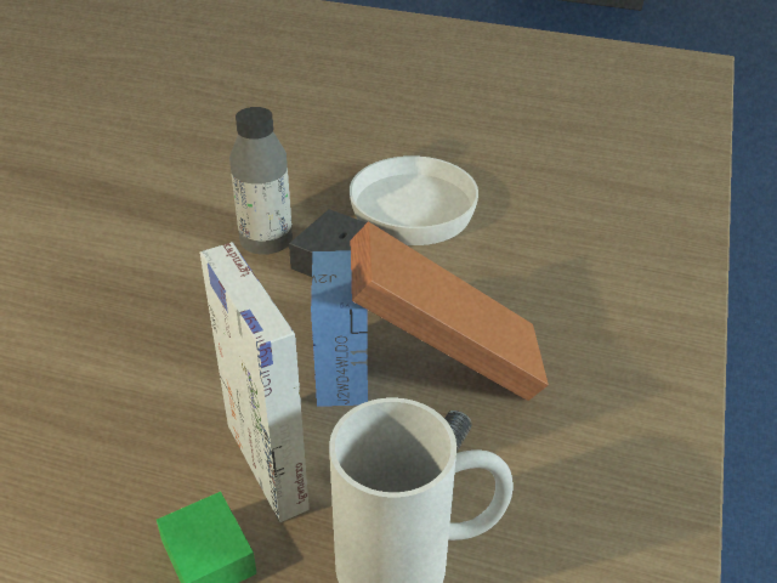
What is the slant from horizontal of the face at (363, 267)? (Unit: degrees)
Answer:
51°
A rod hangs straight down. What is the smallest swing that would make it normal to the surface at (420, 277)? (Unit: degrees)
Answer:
38°
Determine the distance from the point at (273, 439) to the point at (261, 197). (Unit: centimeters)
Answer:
28.3 centimeters
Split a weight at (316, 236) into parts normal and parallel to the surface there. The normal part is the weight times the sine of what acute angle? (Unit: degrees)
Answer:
90°
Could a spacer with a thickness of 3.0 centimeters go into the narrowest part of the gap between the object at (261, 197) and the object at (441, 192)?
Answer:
yes
